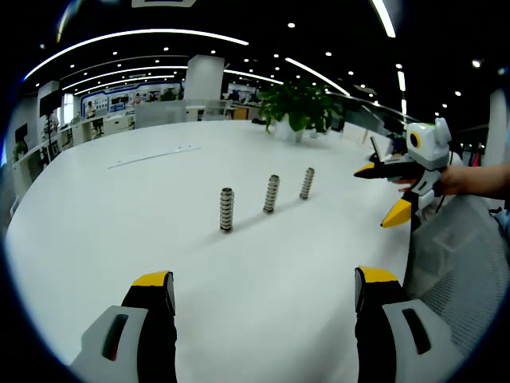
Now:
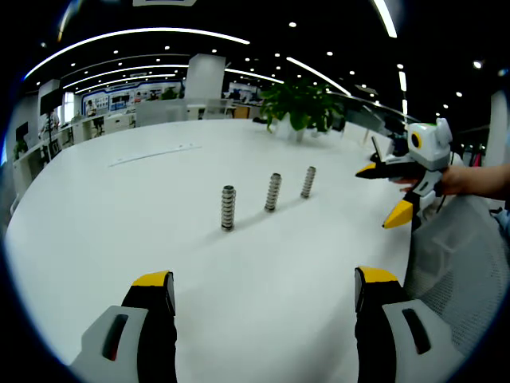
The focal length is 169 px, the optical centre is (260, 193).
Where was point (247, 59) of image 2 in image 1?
[246, 60]
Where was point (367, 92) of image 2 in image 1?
[366, 93]
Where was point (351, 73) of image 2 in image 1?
[350, 73]
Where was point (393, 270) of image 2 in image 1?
[392, 269]
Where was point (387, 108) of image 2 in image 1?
[386, 108]
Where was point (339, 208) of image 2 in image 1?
[338, 209]
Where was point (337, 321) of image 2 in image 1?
[336, 322]
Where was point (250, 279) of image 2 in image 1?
[249, 280]
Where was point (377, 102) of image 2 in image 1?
[376, 102]
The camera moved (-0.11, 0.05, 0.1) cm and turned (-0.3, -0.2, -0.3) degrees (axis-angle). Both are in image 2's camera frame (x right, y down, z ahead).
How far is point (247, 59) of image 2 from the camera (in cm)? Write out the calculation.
In image 1: (246, 60)
Lens distortion: too large to triangulate
Estimated depth ~ 469.0 cm
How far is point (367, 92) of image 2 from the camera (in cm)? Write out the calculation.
In image 1: (366, 93)
Lens distortion: too large to triangulate
Estimated depth ~ 459.0 cm
